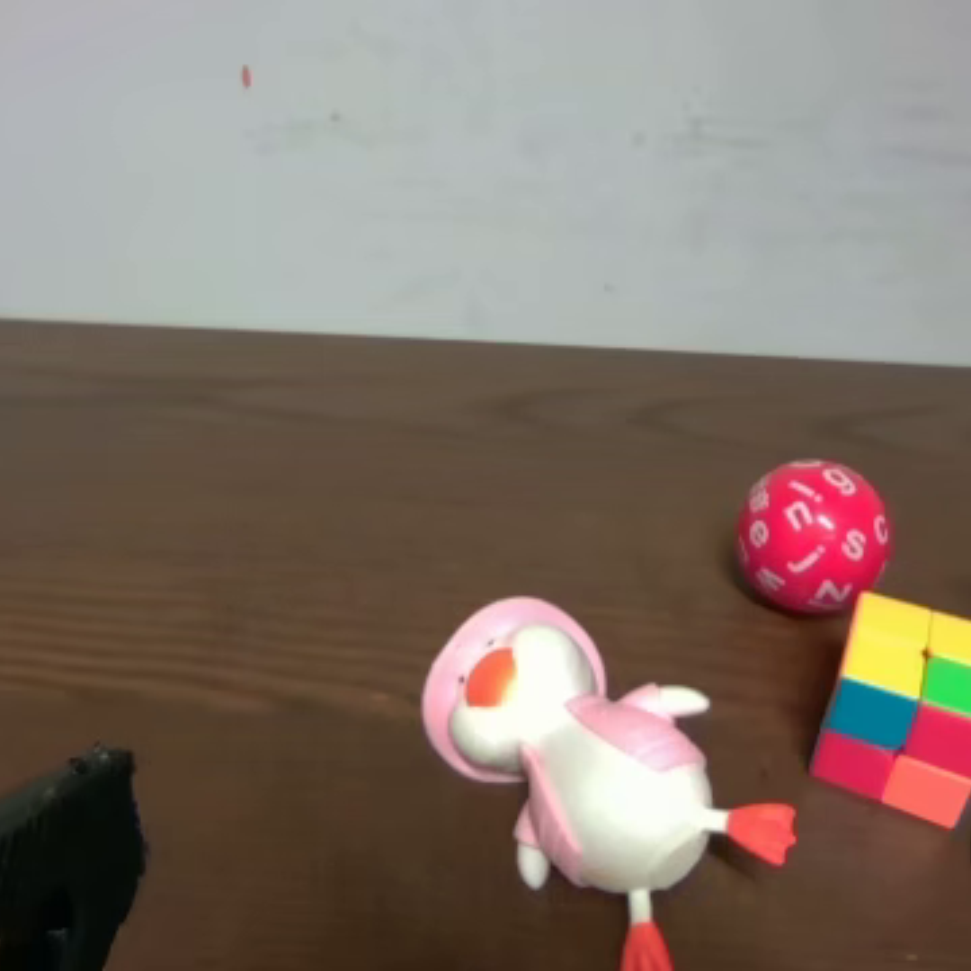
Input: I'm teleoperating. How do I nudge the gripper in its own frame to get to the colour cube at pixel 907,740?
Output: 11.5 centimeters right, 12.2 centimeters down, 14.4 centimeters forward
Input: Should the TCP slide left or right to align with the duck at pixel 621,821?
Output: right
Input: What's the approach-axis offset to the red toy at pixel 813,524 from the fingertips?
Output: 23.3 centimeters
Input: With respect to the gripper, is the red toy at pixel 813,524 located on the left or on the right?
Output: right
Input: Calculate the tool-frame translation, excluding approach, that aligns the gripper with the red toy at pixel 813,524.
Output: 10.5 centimeters right, 9.3 centimeters down
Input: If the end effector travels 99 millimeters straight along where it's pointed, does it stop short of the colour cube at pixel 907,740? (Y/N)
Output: Y
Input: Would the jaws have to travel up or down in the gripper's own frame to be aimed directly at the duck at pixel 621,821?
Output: down
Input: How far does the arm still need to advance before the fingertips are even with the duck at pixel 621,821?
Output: 10.5 centimeters
